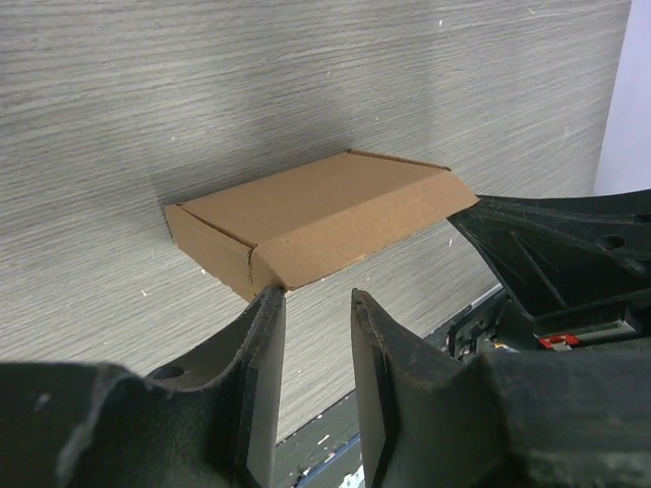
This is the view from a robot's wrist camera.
Range to the spot at pixel x=483, y=130? Roughly is fine. Write numbers in words.
Three hundred seventy-three millimetres.

Could you estimate how far the spot at pixel x=240, y=441 is from the camera? Roughly is fine. Write numbers in words.
Sixty-five millimetres.

In this picture, how far from the camera is the spot at pixel x=61, y=272? Roughly is fine. Write numbers in words.
One hundred ninety-one millimetres.

Give the depth of the spot at pixel x=421, y=16 relative to the camera. Roughly is fine. Write numbers in words.
Two hundred eighty-four millimetres.

distance from camera to the spot at pixel x=587, y=284? Roughly is fine. Write numbers in words.
One hundred ninety-seven millimetres.

How far is the spot at pixel x=538, y=123 from me, looking through this camera? Roughly is fine. Write numbers in words.
Four hundred thirty-three millimetres.

